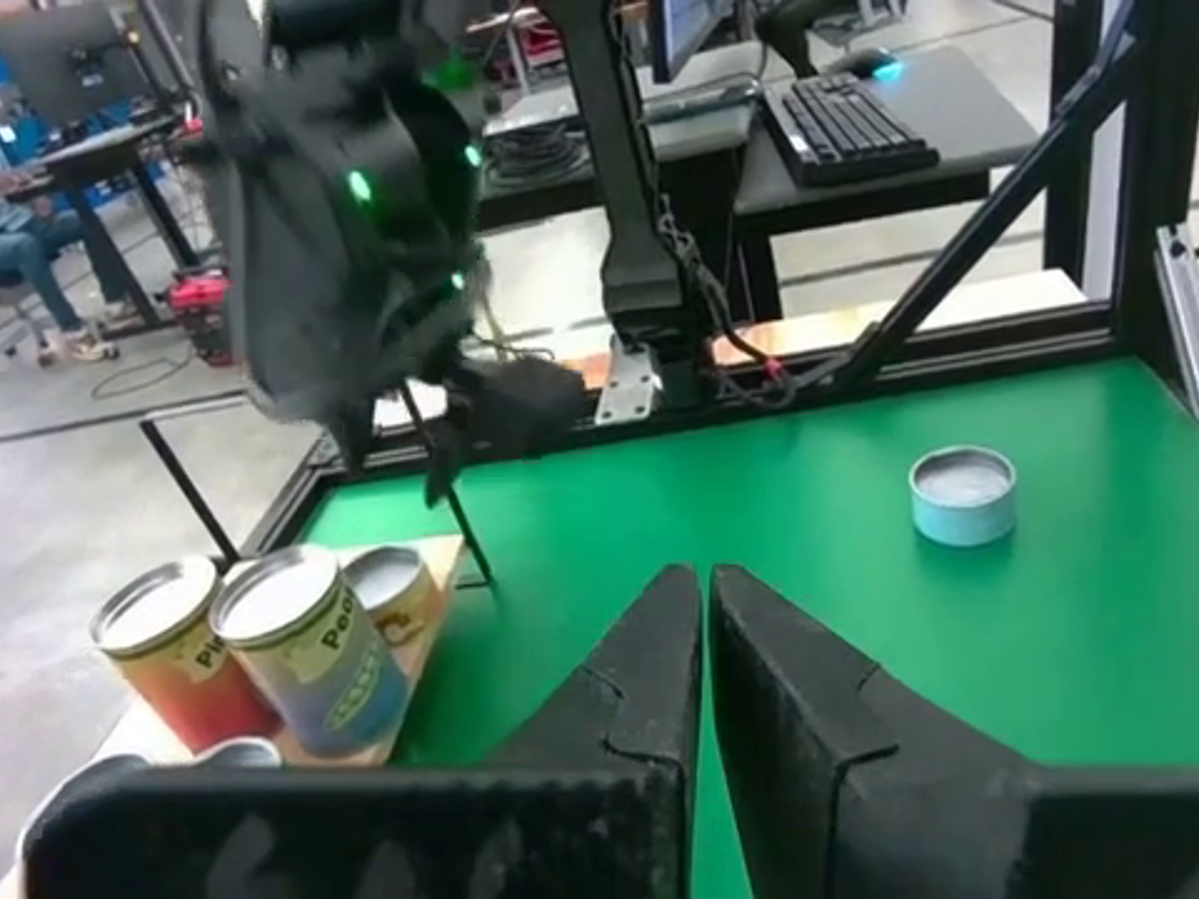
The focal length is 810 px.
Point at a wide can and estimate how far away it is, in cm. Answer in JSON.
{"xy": [291, 623], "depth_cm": 38.7}
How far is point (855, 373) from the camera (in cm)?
66.9
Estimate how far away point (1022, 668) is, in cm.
43.2
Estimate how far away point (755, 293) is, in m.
1.167
